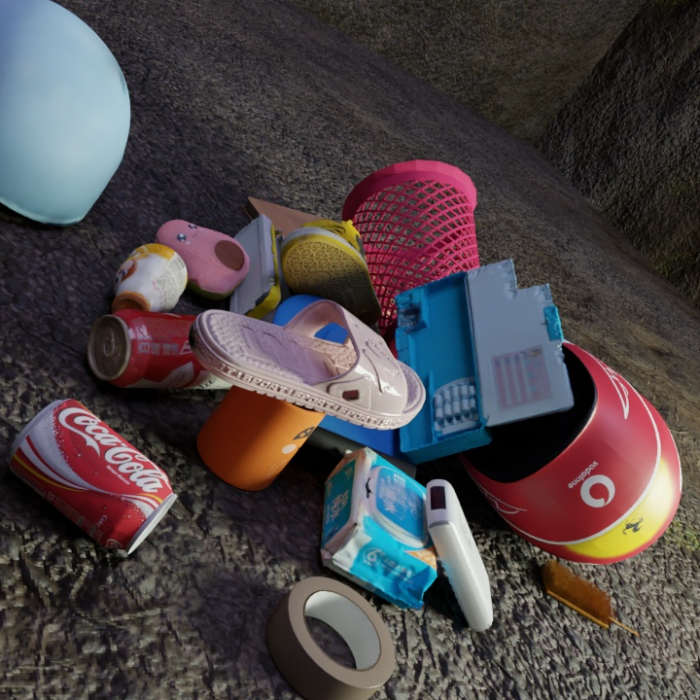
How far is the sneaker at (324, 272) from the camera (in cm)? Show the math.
Edges: (289, 233), (373, 324)
Actual size across the view ≈ 14.3 cm
Apparent size = √((373 − 289)² + (324 − 233)²) = 124 px
Focal length ≈ 890 px
Distance = focal length × actual size / apparent size = 890 × 14.3 / 124 = 102.6 cm
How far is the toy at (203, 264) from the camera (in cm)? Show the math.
Edges: (172, 219), (227, 297)
Actual size across the view ≈ 10.4 cm
Apparent size = √((227 − 172)² + (297 − 219)²) = 95 px
Distance = focal length × actual size / apparent size = 890 × 10.4 / 95 = 97.4 cm
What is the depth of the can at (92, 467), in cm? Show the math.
Edges: (27, 422), (155, 527)
Actual size across the view ≈ 11.3 cm
Apparent size = √((155 − 27)² + (527 − 422)²) = 166 px
Distance = focal length × actual size / apparent size = 890 × 11.3 / 166 = 60.6 cm
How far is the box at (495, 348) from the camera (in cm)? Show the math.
Edges: (399, 429), (570, 381)
Actual size across the view ≈ 18.7 cm
Apparent size = √((570 − 399)² + (429 − 381)²) = 178 px
Distance = focal length × actual size / apparent size = 890 × 18.7 / 178 = 93.5 cm
